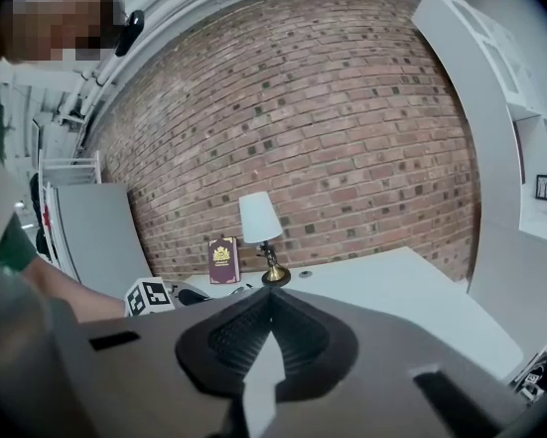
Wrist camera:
1. What is the direct line distance between pixel [170, 131] and pixel [150, 95]?
A. 45 centimetres
B. 7 centimetres
C. 13 centimetres
D. 24 centimetres
A.
2. Assess if pixel [165, 125] is at a larger distance from the camera than pixel [403, 161].
A. No
B. Yes
B.
3. How far is pixel [310, 127] from where the picture was taken?
A. 21 centimetres
B. 34 centimetres
C. 57 centimetres
D. 12 centimetres
C.
4. So how far away from us is pixel [279, 235] in this picture?
A. 132 centimetres
B. 70 centimetres
B.
5. what depth is pixel [170, 131] at
A. 17 centimetres
B. 45 centimetres
C. 28 centimetres
D. 71 centimetres
D.
6. How far is pixel [165, 125] to pixel [310, 127]?
A. 162 centimetres
B. 87 centimetres
B.
7. what is distance between pixel [333, 248] and pixel [403, 161]
A. 182 centimetres
B. 96 centimetres
C. 345 centimetres
D. 50 centimetres
D.
